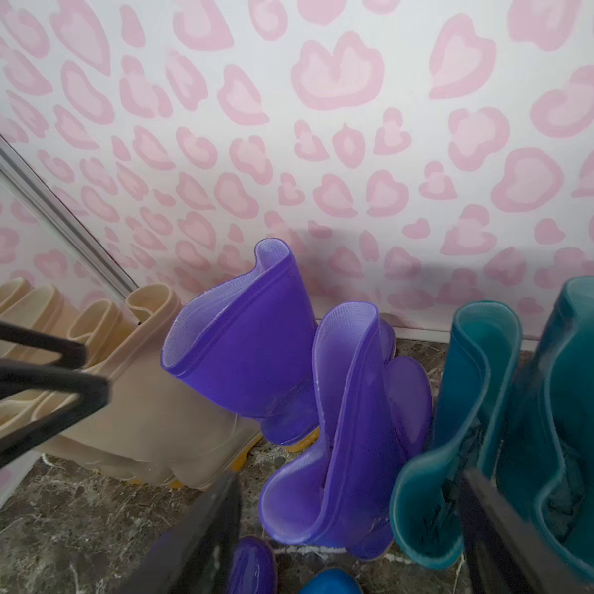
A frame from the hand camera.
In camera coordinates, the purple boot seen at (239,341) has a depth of 12.6 inches.
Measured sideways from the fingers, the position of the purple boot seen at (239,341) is 4.1 inches to the left.
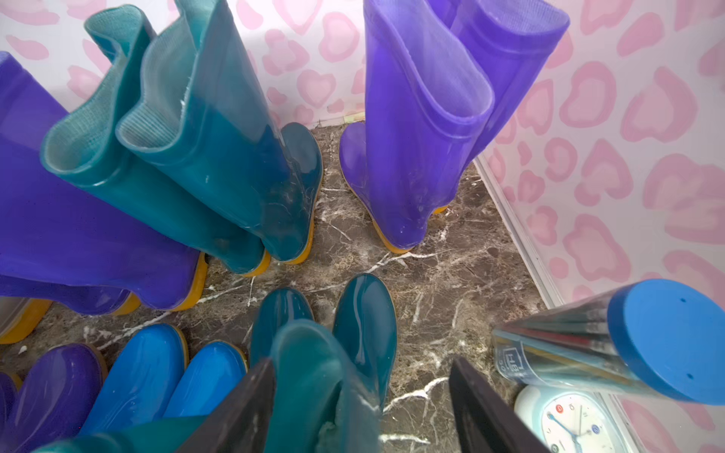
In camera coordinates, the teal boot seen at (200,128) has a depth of 6.2 inches.
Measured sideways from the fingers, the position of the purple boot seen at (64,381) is 13.9 inches to the left.
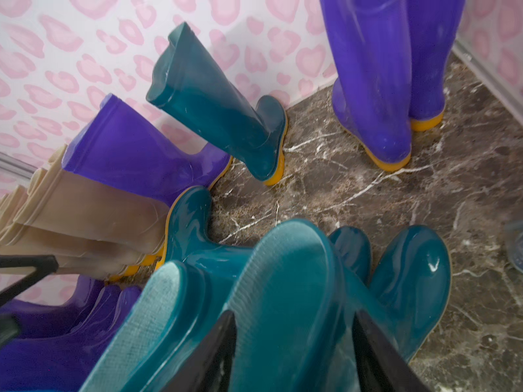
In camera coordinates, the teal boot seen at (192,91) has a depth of 12.1 inches.
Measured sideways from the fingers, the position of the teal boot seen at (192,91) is 5.5 inches to the left.
